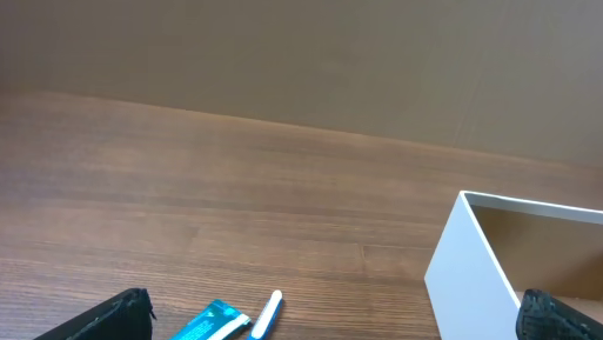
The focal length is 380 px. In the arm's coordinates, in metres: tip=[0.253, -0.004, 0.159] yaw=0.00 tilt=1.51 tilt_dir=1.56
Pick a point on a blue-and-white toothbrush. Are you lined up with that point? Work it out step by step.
Blue-and-white toothbrush: pixel (263, 324)
Where the gripper would land if lowered vertically: below the image
Error right in the image: about -0.024 m
Error up in the image: about 0.119 m
Image right, in the arm's axes = (cos(yaw), sin(yaw)) = (cos(0.00), sin(0.00)) = (1.000, 0.000)
Image up, in the arm's axes = (-sin(yaw), cos(yaw)) = (0.000, 1.000)
Move = error right * image right + error up * image up = -0.024 * (1.000, 0.000) + 0.119 * (0.000, 1.000) = (-0.024, 0.119) m
Goal = tip + move = (0.253, -0.004) + (-0.024, 0.119) = (0.229, 0.115) m
Length of the move = sqrt((-0.024)^2 + 0.119^2) = 0.121 m
Lined up (within 0.02 m)? 0.121 >= 0.02, so no
